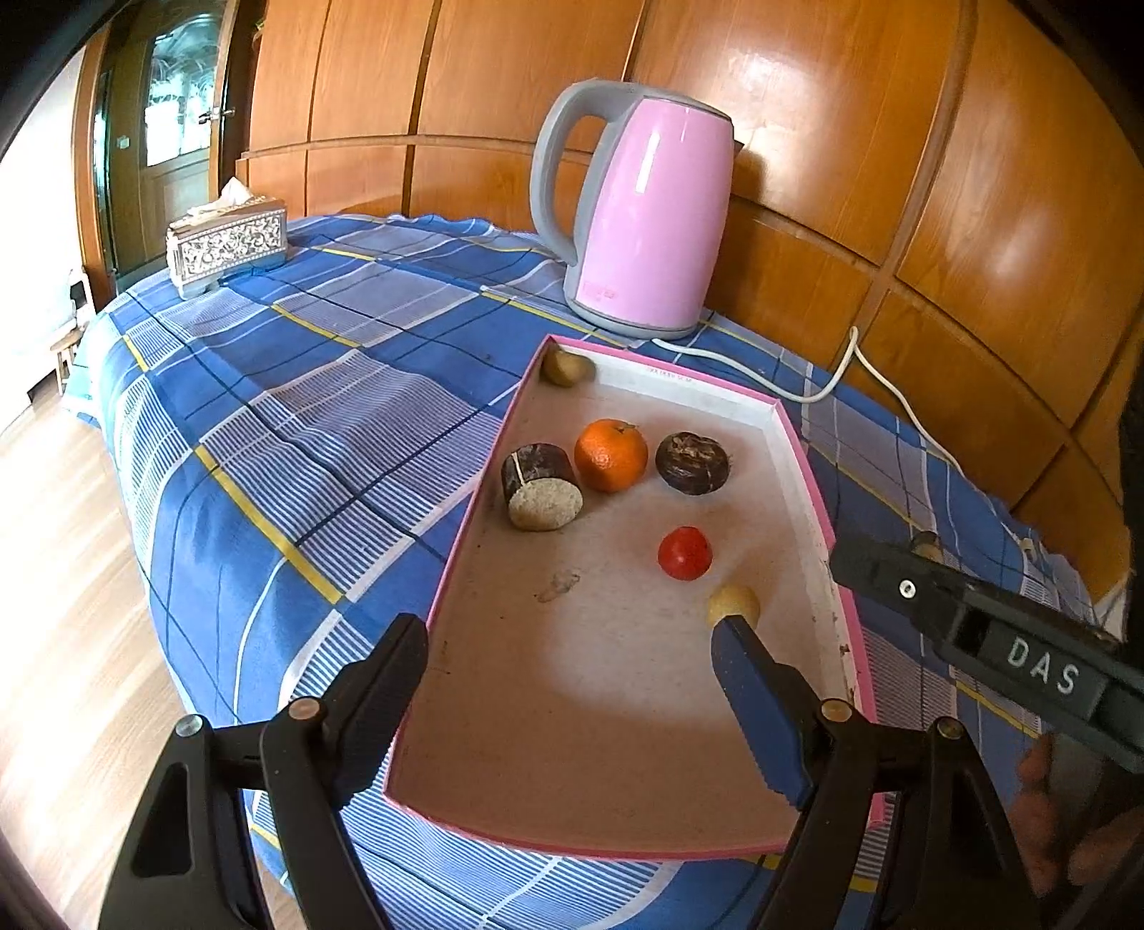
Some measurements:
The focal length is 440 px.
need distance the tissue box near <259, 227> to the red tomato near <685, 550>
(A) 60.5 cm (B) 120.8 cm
A
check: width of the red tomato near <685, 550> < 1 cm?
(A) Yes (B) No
B
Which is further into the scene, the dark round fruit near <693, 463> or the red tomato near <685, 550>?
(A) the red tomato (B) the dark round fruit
B
